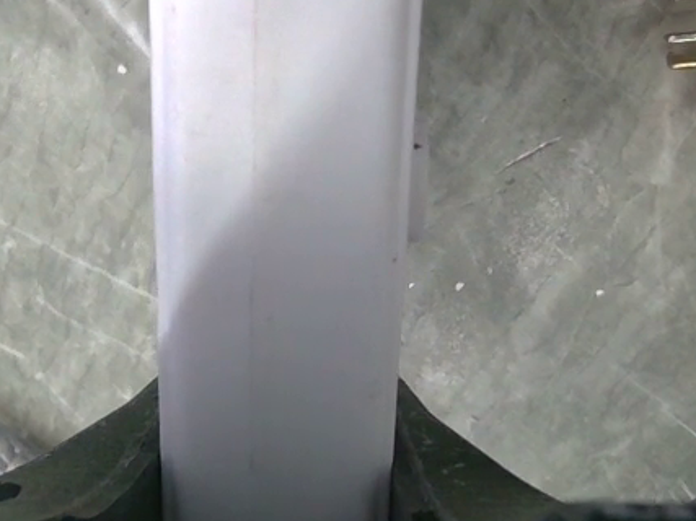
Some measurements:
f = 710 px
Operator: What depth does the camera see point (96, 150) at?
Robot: The camera is 225 millimeters from point (96, 150).
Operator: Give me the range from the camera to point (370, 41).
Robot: Looks like 75 millimeters.
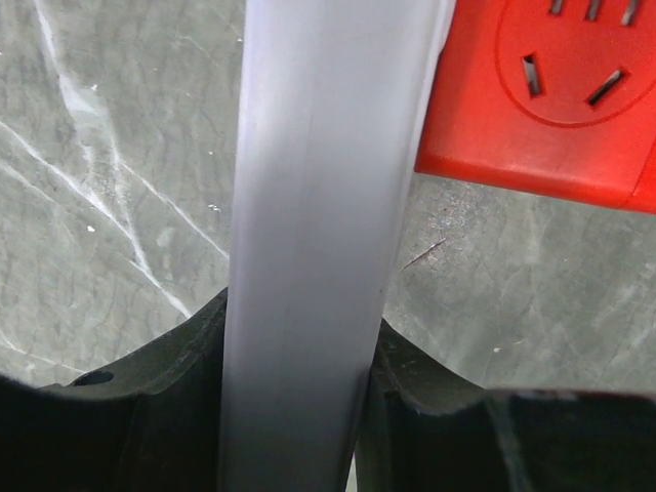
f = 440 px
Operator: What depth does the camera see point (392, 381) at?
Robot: The camera is 78 millimeters from point (392, 381).
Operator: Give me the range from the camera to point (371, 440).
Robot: Looks like 90 millimeters.
